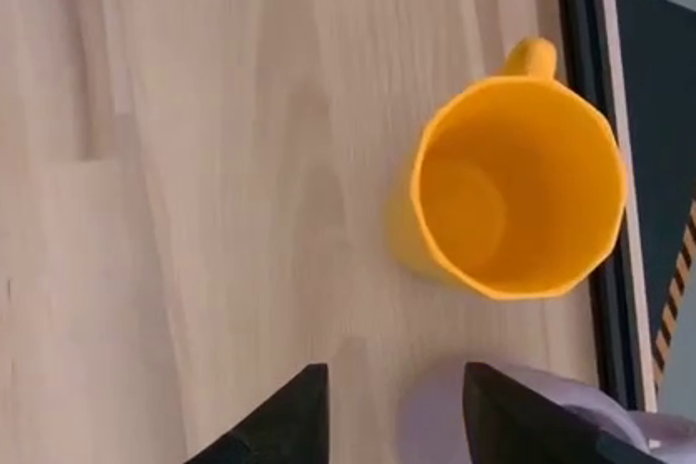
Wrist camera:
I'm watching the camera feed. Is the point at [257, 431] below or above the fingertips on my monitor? In the frame, the point at [257, 431] is below the fingertips.
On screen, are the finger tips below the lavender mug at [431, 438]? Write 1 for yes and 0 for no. 0.
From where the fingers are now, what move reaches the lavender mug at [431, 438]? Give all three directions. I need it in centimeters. 2.7 centimetres right, 9.8 centimetres down and 11.9 centimetres forward in the hand's frame.
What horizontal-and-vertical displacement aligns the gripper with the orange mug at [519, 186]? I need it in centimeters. I'd say 7.6 centimetres right and 0.8 centimetres up.
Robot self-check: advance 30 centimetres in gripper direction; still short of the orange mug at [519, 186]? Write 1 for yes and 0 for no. 0
